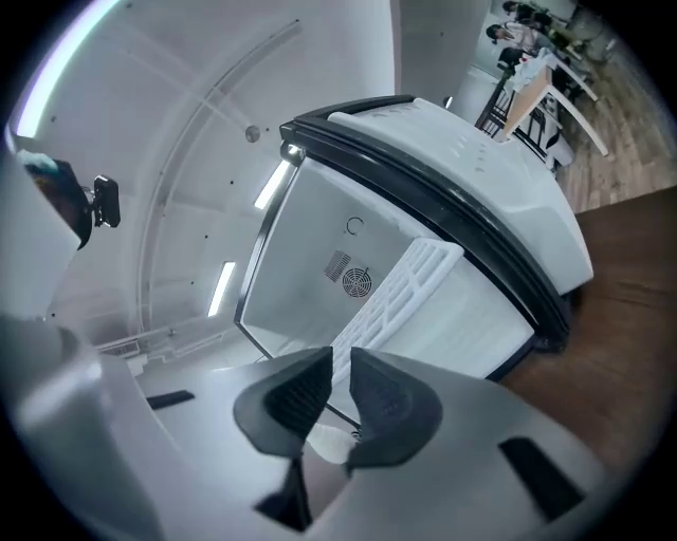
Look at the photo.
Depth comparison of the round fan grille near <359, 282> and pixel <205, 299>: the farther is pixel <205, 299>.
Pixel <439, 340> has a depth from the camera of 13 inches.
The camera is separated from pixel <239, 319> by 13 inches.
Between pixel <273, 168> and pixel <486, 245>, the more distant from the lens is pixel <273, 168>.
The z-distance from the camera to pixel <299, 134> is 6 inches.
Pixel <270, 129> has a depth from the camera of 77 inches.
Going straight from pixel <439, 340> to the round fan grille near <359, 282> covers 10 inches.
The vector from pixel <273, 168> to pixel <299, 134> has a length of 131 inches.
